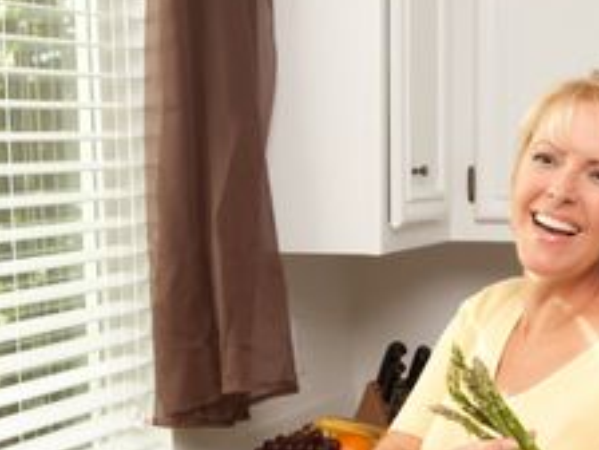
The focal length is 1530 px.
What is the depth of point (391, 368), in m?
3.053
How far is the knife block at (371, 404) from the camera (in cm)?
300.4
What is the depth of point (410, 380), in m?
3.043
